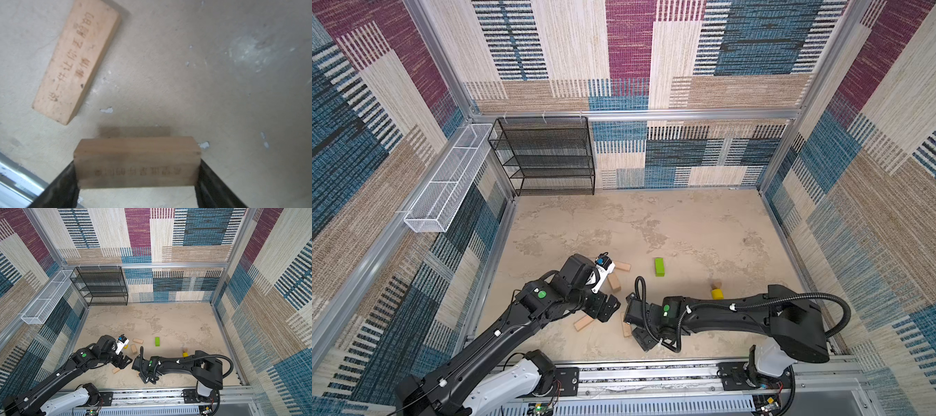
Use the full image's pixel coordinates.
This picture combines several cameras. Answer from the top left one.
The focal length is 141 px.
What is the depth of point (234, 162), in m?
0.12
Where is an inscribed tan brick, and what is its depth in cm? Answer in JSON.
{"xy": [78, 56], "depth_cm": 8.4}
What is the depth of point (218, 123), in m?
0.11
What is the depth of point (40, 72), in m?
0.10
